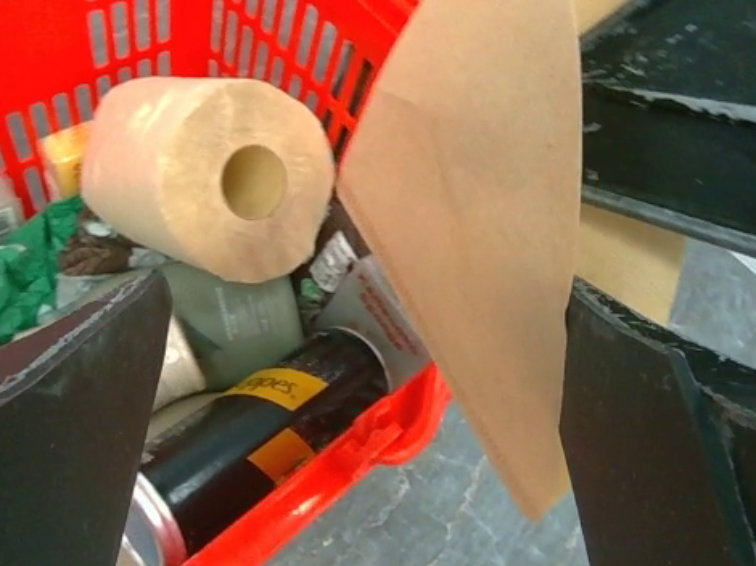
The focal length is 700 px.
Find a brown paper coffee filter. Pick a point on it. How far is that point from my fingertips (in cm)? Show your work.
Where the fingertips would meet: at (353, 288), depth ~ 14.9 cm
Brown paper coffee filter: at (462, 159), depth ~ 14.1 cm
Forward = object depth - fingertip depth = 14.1 - 14.9 = -0.8 cm
Right of the fingertips ~ 2.2 cm
Down from the fingertips ~ -2.7 cm
Distance = sqrt(forward**2 + right**2 + down**2) = sqrt((-0.8)**2 + 2.2**2 + (-2.7)**2) = 3.6 cm
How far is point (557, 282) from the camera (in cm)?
13.4
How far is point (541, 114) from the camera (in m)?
0.13
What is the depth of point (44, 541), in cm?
8.9
